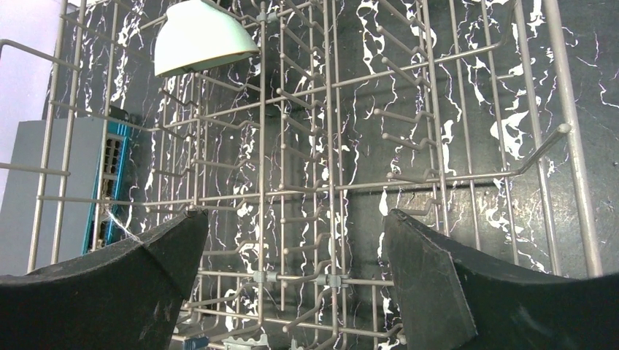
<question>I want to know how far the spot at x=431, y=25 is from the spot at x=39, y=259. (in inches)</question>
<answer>The direct distance between the spot at x=431, y=25 and the spot at x=39, y=259 works out to 26.8 inches.</answer>
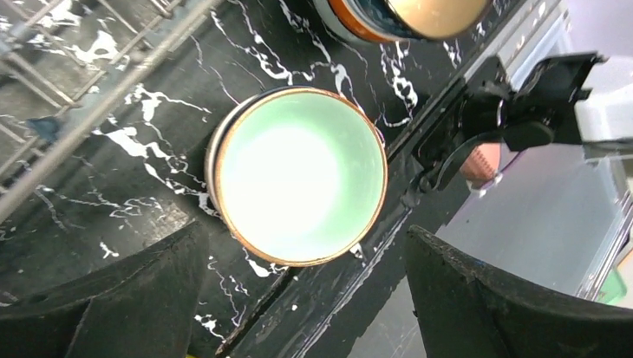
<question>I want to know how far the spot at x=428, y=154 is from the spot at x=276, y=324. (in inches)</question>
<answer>The direct distance between the spot at x=428, y=154 and the spot at x=276, y=324 works out to 10.2 inches.</answer>
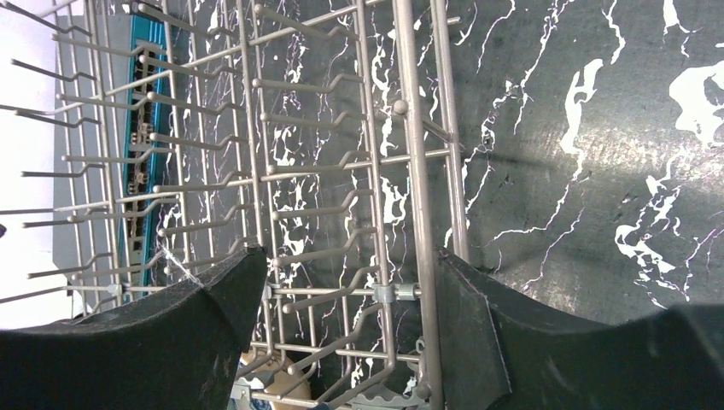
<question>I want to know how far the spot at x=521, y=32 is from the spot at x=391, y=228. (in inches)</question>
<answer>The direct distance between the spot at x=521, y=32 and the spot at x=391, y=228 works out to 6.3 inches.</answer>
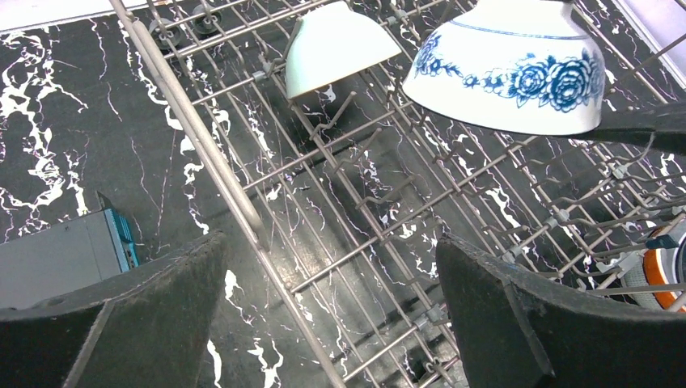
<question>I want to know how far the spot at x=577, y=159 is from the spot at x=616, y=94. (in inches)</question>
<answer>The direct distance between the spot at x=577, y=159 and the spot at x=616, y=94 works out to 5.8 inches.</answer>
